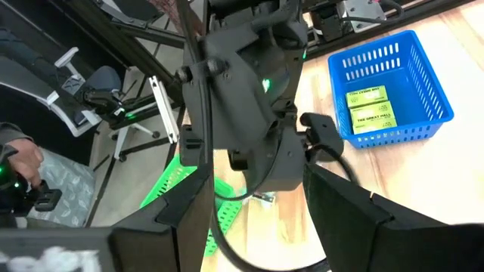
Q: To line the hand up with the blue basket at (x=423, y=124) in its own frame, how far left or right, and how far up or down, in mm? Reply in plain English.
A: Aligning the claw with the blue basket at (x=423, y=124) in the gripper's own frame takes 192 mm to the right and 27 mm down.
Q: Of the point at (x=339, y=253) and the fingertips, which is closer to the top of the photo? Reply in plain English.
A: The fingertips are closer to the top edge than the point at (x=339, y=253).
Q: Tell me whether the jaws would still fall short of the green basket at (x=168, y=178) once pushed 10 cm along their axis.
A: Yes.
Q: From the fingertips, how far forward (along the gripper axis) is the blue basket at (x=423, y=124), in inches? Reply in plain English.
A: Along the tool axis, the blue basket at (x=423, y=124) sits beyond the tool tip by 6.4 in.
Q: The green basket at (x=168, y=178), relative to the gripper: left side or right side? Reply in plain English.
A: The green basket at (x=168, y=178) is positioned to the gripper's left.
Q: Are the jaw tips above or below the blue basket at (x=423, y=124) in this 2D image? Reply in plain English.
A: The jaw tips appear below the blue basket at (x=423, y=124) in the 2D image.
